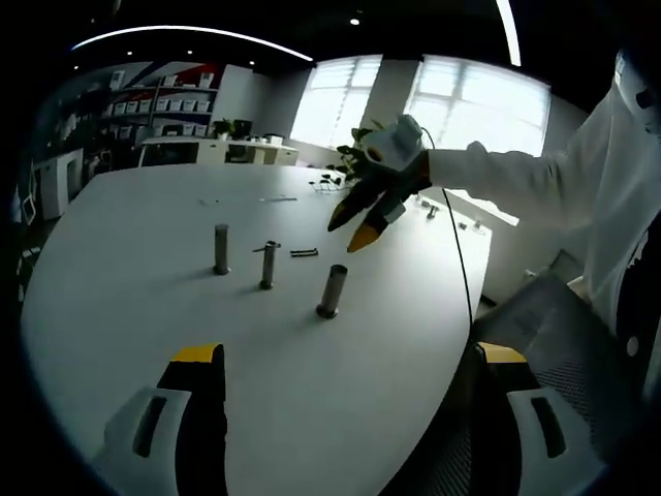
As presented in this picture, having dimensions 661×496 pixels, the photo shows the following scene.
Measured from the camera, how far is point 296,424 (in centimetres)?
13.2

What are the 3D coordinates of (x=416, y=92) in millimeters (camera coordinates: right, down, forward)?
(958, -2119, 2210)

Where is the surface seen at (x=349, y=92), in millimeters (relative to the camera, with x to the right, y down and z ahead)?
(86, -2661, 2929)

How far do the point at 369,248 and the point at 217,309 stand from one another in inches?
13.36

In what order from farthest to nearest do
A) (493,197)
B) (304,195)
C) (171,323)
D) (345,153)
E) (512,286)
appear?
(512,286), (345,153), (304,195), (493,197), (171,323)

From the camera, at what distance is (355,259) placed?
1.354 feet

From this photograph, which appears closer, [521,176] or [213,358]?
[213,358]

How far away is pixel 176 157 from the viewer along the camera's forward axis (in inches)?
127.00

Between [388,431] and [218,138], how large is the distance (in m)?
3.628

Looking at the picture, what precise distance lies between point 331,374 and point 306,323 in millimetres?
69

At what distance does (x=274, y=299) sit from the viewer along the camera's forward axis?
257 millimetres

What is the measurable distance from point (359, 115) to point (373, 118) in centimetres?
39.0

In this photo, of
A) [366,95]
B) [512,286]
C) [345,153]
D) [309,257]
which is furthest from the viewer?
[366,95]

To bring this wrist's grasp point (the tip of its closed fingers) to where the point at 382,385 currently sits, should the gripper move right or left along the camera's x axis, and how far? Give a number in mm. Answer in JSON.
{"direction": "right", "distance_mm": 35}

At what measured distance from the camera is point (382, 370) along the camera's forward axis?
0.676 ft

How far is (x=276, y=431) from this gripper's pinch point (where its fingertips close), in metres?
0.098

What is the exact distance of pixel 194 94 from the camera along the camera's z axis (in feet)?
10.051

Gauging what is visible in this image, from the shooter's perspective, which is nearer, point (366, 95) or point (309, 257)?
point (309, 257)

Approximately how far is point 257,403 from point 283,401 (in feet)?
0.073

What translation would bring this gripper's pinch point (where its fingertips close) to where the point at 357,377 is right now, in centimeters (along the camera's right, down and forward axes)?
(1.0, 6.5, 7.5)

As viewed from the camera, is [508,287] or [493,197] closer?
[493,197]

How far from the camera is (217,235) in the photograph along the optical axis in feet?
0.774

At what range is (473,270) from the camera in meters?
0.566

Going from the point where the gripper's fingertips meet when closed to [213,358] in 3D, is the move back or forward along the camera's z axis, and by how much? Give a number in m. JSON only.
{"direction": "back", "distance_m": 0.035}

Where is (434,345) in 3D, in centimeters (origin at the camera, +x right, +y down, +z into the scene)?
(12.0, 12.5, 25.7)

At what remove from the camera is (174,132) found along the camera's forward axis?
3.124 m

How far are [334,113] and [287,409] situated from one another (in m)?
3.960
